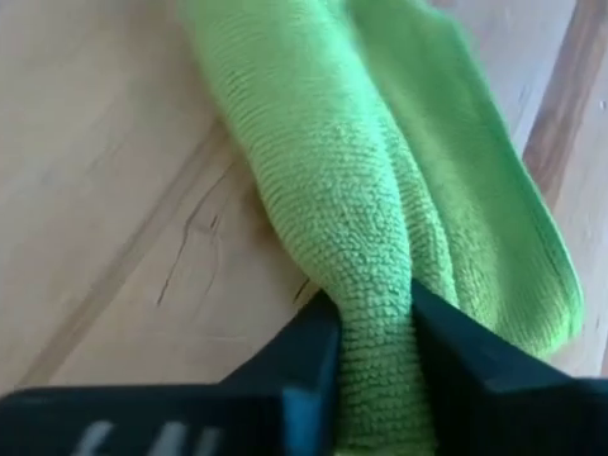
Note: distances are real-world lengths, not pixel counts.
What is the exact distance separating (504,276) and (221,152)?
95 millimetres

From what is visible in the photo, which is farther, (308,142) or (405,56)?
(405,56)

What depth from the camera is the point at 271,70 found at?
0.408 ft

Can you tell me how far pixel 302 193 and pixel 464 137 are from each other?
2.64 inches

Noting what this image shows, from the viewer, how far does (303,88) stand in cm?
12.2

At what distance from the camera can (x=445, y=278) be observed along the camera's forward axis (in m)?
0.118

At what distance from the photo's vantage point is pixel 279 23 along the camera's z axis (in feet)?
0.421

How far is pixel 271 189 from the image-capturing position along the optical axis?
0.114m

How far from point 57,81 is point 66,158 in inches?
0.97

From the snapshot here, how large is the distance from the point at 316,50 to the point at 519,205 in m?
0.083

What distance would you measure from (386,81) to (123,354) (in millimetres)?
120

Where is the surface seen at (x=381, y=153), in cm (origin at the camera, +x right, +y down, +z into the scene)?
(2.3, -2.2, 12.1)

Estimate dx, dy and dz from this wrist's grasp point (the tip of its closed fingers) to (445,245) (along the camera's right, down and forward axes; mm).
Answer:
(26, -14, 15)

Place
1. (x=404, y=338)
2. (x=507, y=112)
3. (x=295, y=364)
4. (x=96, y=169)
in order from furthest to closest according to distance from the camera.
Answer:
(x=507, y=112) → (x=96, y=169) → (x=404, y=338) → (x=295, y=364)

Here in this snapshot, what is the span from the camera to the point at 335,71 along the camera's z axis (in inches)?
4.99

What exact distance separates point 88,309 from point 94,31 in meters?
0.083

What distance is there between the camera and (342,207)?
108 mm

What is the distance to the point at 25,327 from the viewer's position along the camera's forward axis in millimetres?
100

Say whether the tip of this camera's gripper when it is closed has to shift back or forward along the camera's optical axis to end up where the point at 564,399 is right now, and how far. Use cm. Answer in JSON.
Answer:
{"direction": "back", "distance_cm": 6.9}

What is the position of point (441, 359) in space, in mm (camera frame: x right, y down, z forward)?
(24, 23, 71)

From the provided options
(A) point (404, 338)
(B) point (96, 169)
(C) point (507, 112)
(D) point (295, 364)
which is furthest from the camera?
(C) point (507, 112)

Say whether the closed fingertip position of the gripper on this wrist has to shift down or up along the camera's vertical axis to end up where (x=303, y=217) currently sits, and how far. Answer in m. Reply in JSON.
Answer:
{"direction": "up", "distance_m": 0.022}

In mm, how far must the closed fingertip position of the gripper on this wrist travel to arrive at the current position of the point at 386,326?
12

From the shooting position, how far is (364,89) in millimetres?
131

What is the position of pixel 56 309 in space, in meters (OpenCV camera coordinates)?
(-0.060, 0.020, 0.102)

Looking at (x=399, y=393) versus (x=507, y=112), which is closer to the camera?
(x=399, y=393)

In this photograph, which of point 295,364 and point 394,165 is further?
point 394,165
